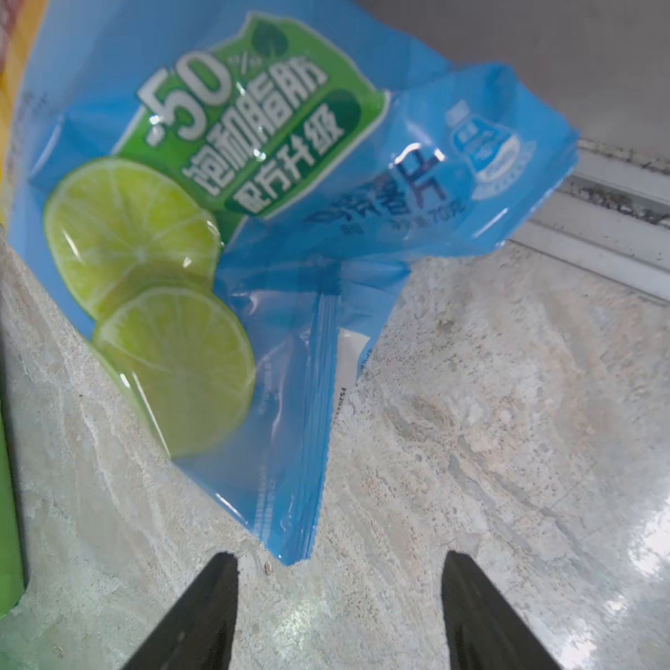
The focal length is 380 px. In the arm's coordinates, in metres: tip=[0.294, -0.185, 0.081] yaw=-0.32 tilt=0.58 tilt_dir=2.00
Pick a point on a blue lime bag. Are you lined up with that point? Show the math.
Blue lime bag: at (191, 231)
Where the gripper would land: (410, 473)
Gap right in the picture ~ -0.033 m
Gap up in the picture ~ 0.078 m
Picture right, in the arm's axes = (cos(yaw), sin(yaw)) = (cos(-0.32), sin(-0.32)) = (0.949, -0.315)
Picture up, in the arm's axes = (-sin(yaw), cos(yaw)) = (0.315, 0.949)
Move = gap right * picture right + gap up * picture up = -0.033 * (0.949, -0.315) + 0.078 * (0.315, 0.949) = (-0.007, 0.084) m
Goal = tip + move = (0.294, -0.185) + (-0.007, 0.084) = (0.287, -0.101) m
Length of the move = sqrt((-0.007)**2 + 0.084**2) = 0.084 m
Lined up (within 0.02 m)? 0.084 >= 0.02, so no
